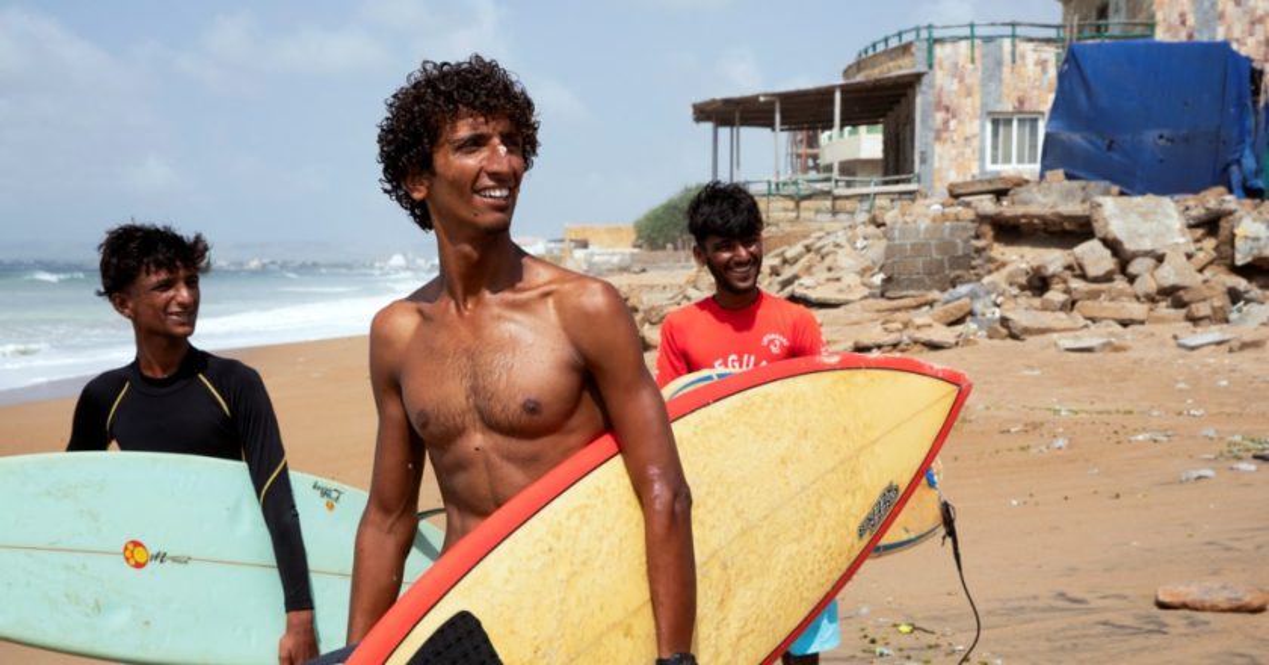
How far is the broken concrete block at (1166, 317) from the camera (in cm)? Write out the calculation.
Endpoints: (1145, 321), (1187, 320)
Actual size ~ 41.0 cm
Size in the image = sqrt((1187 - 1145)**2 + (321 - 320)**2) = 42 px
Focal length ~ 1160 px
Distance from the camera = focal length * actual size / size in the image = 1160 * 41.0 / 42 = 1132.4 cm
